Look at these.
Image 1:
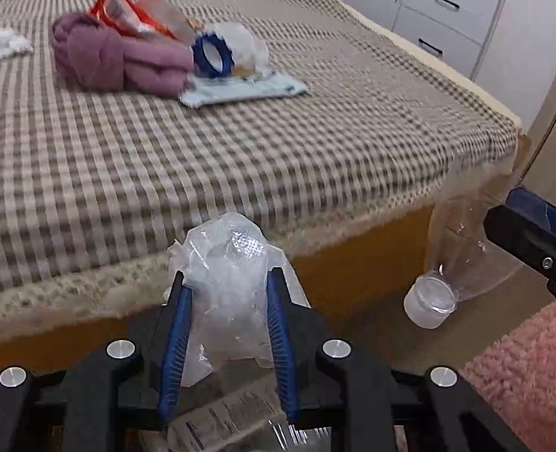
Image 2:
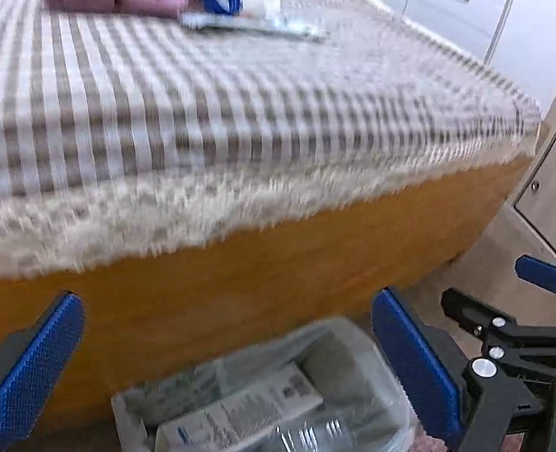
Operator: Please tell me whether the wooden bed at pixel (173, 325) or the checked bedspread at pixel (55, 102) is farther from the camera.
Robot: The wooden bed is more distant.
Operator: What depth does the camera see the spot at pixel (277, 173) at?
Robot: It's roughly 191 millimetres from the lens.
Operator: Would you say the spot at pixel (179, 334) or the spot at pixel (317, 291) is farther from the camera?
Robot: That would be the spot at pixel (317, 291).
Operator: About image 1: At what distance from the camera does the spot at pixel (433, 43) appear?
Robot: About 1219 millimetres.
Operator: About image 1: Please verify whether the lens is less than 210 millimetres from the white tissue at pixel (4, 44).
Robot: No.
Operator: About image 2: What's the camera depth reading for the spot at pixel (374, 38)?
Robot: Maybe 424 millimetres.
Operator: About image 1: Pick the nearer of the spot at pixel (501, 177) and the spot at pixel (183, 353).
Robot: The spot at pixel (183, 353) is closer.
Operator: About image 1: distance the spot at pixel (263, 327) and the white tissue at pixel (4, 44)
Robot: About 462 millimetres.
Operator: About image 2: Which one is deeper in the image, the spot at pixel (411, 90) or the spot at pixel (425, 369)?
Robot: The spot at pixel (411, 90) sits farther back.
